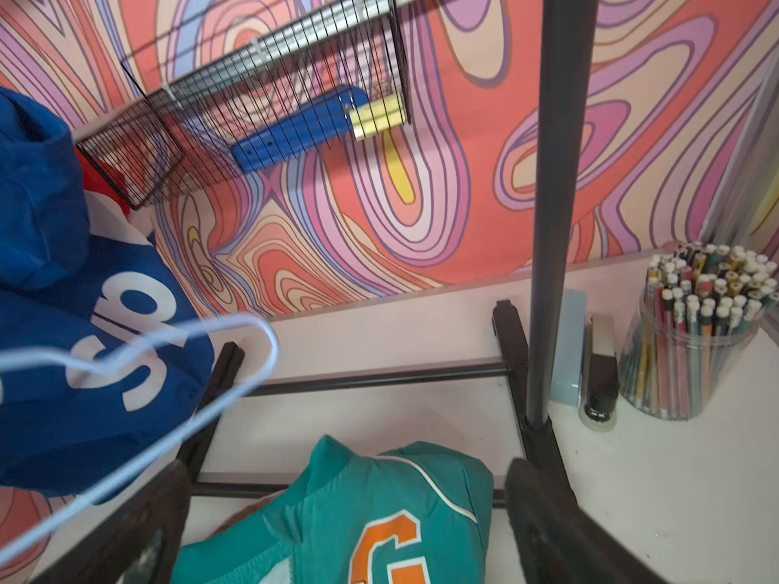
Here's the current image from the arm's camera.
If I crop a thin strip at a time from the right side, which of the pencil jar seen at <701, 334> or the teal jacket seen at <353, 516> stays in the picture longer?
The teal jacket.
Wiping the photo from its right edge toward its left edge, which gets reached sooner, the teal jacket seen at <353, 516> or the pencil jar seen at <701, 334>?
The pencil jar.
